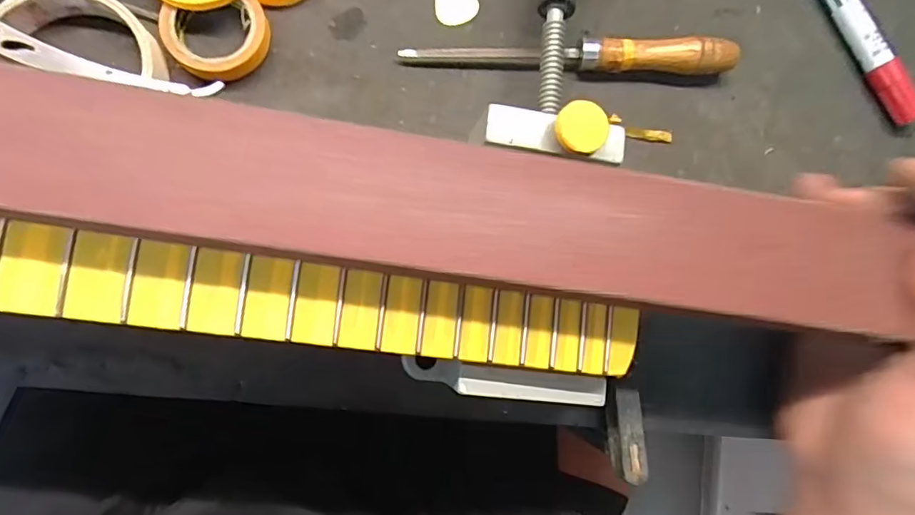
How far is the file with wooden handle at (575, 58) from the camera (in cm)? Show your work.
Opposite edges: (396, 54), (739, 54)
True size ~ 19.3 cm
Apparent size = 739 - 396 = 343 px
Focal length ~ 510 px
Distance from the camera = focal length * true size / apparent size = 510 * 19.3 / 343 = 28.7 cm
